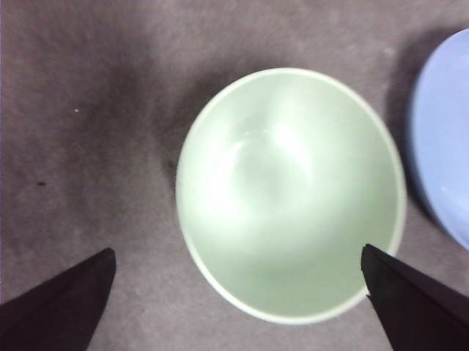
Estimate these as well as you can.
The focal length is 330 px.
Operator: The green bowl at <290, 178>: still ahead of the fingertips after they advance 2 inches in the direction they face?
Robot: yes
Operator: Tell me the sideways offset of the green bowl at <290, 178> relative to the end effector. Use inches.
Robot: 1.4 inches right
